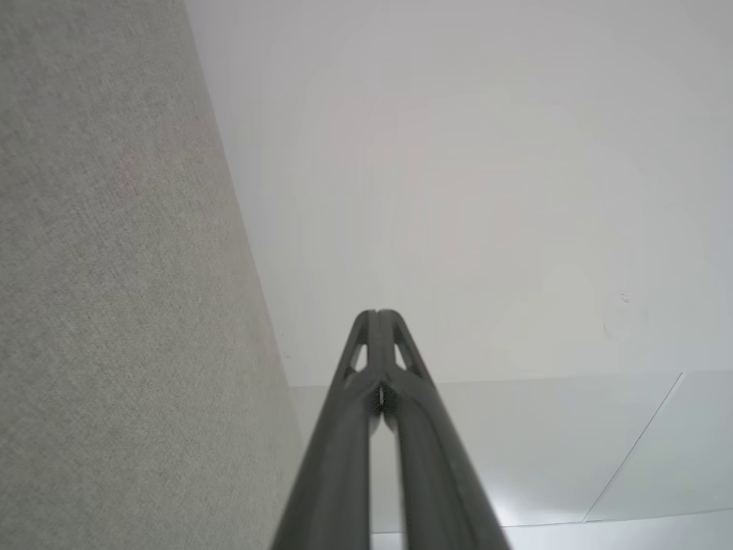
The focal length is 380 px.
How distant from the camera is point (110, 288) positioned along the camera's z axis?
0.20m

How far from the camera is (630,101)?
391 mm

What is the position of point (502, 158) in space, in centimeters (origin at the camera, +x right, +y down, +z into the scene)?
(16.0, -14.0, 43.4)

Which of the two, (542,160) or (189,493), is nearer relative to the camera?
(189,493)

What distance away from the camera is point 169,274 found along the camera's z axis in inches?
9.92

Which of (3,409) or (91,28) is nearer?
(3,409)

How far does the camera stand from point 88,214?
184 millimetres

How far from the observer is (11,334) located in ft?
0.48

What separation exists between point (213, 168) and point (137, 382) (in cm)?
19.1

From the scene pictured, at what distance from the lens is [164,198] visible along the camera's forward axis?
24.9 cm

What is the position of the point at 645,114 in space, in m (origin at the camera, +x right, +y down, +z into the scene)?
(0.315, -0.182, 0.396)

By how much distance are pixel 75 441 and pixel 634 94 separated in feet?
1.82

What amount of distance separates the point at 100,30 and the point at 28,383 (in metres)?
0.18

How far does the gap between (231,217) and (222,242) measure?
0.04m

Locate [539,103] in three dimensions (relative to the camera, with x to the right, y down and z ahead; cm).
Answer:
(19.3, -19.2, 40.2)

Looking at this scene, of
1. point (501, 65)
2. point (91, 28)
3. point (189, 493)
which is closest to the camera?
point (91, 28)

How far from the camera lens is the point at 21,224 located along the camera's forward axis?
149mm

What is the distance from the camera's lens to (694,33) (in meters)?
0.35

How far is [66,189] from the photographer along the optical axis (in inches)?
6.76

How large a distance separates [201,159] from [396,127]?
8.42 inches

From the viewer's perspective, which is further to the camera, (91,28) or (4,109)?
(91,28)

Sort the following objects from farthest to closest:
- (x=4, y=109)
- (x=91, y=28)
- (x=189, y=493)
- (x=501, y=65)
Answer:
1. (x=501, y=65)
2. (x=189, y=493)
3. (x=91, y=28)
4. (x=4, y=109)

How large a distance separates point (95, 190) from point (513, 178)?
1.367ft
